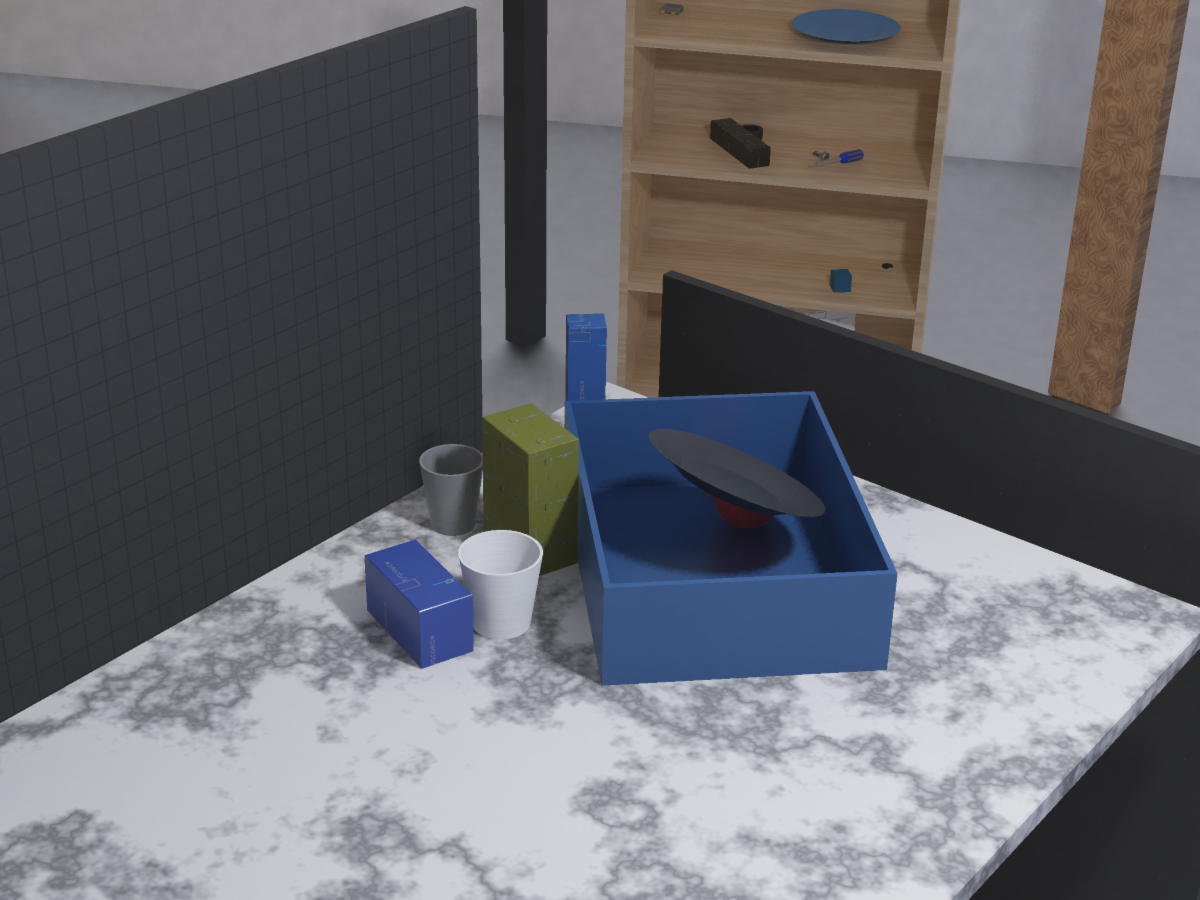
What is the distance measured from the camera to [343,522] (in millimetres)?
2593

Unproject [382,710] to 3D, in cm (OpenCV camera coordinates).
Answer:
(-21.9, 26.2, 192.5)

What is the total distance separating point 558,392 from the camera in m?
4.101

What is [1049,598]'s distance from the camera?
6.966 feet

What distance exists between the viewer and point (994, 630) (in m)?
2.067

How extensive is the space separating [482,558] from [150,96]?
402.4cm

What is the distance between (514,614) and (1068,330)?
2.328m

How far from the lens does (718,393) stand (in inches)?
103.27

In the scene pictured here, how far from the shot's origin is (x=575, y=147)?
5399 mm

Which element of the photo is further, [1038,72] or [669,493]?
[1038,72]

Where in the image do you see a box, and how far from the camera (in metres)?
[419, 603], 1.964 metres

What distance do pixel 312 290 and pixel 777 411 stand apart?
0.603m

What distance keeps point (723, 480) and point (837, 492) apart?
0.135 m

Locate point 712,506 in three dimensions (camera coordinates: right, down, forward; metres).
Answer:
(0.134, 0.067, 2.278)

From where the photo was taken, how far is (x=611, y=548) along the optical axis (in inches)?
86.31

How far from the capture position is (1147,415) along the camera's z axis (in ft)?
13.307

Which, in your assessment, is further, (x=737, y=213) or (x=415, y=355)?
(x=737, y=213)

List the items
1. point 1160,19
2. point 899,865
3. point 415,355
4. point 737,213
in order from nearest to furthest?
point 899,865
point 415,355
point 1160,19
point 737,213
